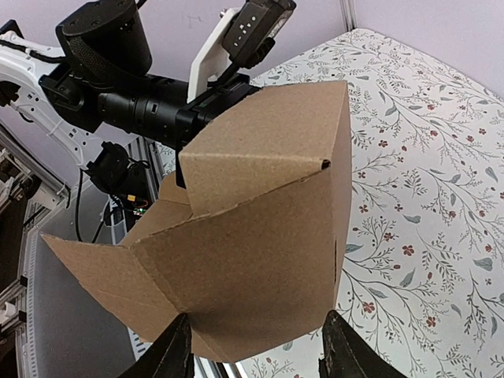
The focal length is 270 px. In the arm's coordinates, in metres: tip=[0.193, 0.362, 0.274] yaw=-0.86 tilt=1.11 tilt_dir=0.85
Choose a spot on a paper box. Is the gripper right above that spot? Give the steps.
Paper box: at (246, 259)
Spot straight below the gripper: (272, 332)
Error right in the image ≈ 0.003 m
Error up in the image ≈ 0.020 m
Image right, in the arm's axes = (cos(yaw), sin(yaw)) = (cos(-0.86), sin(-0.86)) = (0.652, -0.758)
Image up, in the arm's axes = (-sin(yaw), cos(yaw)) = (0.758, 0.652)
Move = error right * image right + error up * image up = 0.003 * (0.652, -0.758) + 0.020 * (0.758, 0.652) = (0.017, 0.011) m
New position = tip + move = (0.193, 0.362) + (0.017, 0.011) = (0.210, 0.373) m
Distance to move = sqrt(0.017^2 + 0.011^2) = 0.02025 m
Lined up (within 0.02 m)? 0.02025 >= 0.02, so no
